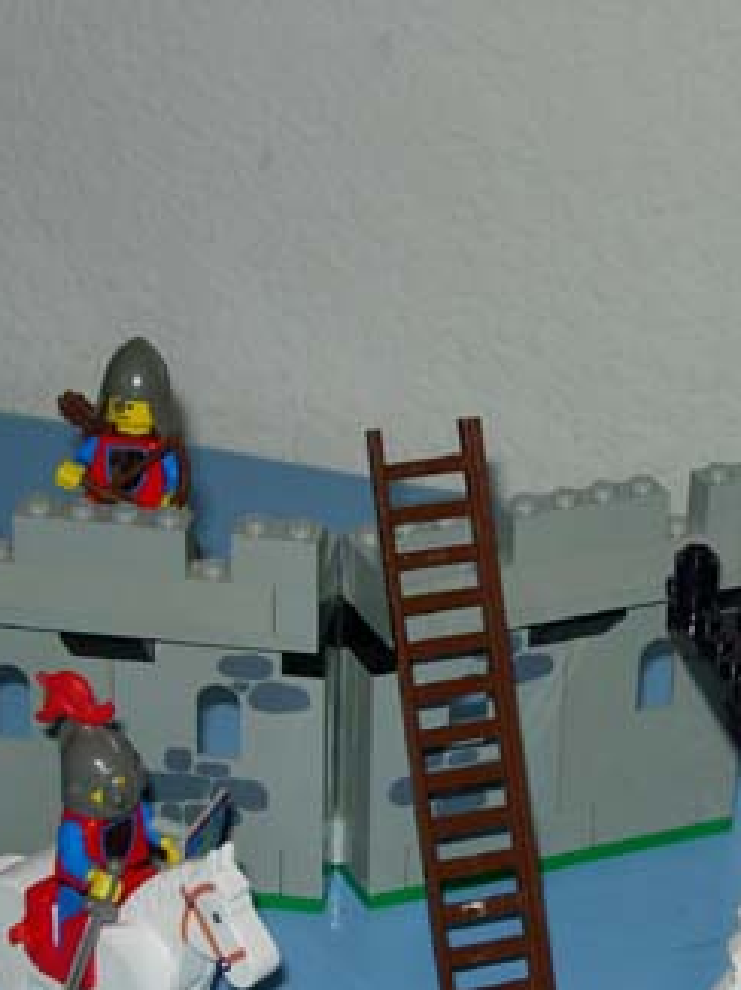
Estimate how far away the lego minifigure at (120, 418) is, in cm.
59.6
